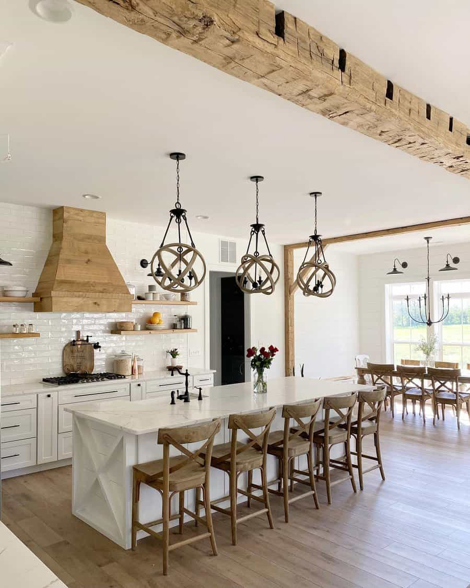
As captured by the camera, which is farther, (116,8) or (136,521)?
(136,521)

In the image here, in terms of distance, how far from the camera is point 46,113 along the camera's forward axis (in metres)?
3.02

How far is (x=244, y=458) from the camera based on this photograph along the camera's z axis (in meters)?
3.57

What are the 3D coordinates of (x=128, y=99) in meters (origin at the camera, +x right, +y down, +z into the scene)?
(-0.62, -1.14, 2.82)

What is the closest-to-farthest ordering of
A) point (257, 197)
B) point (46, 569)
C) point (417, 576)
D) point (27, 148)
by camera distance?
1. point (46, 569)
2. point (417, 576)
3. point (27, 148)
4. point (257, 197)

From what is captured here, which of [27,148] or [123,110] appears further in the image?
[27,148]

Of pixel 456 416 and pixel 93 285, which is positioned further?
pixel 456 416

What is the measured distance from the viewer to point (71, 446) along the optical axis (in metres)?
5.16

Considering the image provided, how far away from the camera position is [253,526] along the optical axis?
3.66 meters

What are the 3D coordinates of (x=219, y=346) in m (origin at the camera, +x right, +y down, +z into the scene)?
(-0.30, 1.00, 9.21)

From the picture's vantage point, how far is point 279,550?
129 inches

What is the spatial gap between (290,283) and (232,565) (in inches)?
229

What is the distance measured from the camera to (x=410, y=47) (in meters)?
2.32

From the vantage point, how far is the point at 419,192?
498cm

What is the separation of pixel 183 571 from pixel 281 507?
4.00 feet

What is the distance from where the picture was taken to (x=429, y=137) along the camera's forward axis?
284cm

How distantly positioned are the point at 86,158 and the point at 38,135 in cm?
54

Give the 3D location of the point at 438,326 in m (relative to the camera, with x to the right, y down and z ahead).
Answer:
(3.85, 0.61, 9.12)

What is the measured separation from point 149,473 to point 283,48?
2623mm

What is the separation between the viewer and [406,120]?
2.66 meters

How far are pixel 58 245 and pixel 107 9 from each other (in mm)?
4255

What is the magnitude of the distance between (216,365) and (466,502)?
553 cm

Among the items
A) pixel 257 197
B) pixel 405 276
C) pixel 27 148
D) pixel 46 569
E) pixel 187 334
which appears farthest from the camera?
pixel 405 276
